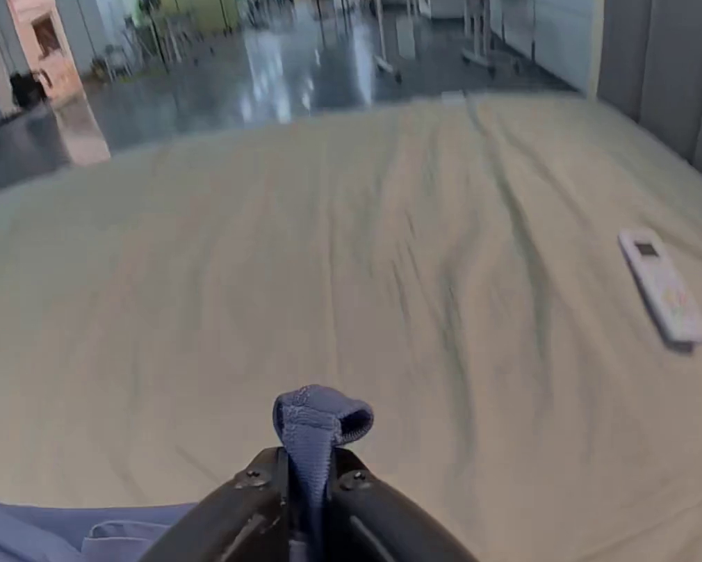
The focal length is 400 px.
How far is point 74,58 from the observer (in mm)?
4819

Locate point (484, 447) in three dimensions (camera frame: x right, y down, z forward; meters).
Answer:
(0.094, 0.113, 0.248)

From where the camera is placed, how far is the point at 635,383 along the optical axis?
26.2 cm

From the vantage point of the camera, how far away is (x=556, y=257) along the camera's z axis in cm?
37.4

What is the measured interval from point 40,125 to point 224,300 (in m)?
5.675

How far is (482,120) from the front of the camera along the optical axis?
2.125 feet

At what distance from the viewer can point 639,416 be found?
0.796 ft

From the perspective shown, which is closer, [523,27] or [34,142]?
[523,27]

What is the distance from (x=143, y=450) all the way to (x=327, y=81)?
3.020 metres

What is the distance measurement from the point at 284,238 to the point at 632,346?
14.58 inches

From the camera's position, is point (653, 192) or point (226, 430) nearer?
point (226, 430)

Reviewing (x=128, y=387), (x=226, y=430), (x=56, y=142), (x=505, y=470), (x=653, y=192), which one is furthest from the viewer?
(x=56, y=142)

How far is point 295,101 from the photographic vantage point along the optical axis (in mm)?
2502

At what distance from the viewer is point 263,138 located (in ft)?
2.230

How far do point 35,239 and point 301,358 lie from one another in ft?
1.819

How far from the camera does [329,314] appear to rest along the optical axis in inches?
13.77

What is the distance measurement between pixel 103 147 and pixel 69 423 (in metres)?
3.050

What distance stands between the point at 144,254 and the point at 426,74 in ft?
9.296

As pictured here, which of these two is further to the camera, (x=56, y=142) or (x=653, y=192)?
(x=56, y=142)

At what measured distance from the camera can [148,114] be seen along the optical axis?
2978 mm

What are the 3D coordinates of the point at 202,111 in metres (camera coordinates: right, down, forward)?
(-1.106, -1.301, 2.688)

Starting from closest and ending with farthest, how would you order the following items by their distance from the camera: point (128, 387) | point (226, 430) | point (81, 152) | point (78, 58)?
1. point (226, 430)
2. point (128, 387)
3. point (81, 152)
4. point (78, 58)

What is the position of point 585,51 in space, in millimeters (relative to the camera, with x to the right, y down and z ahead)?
(1502, -1418, 1934)
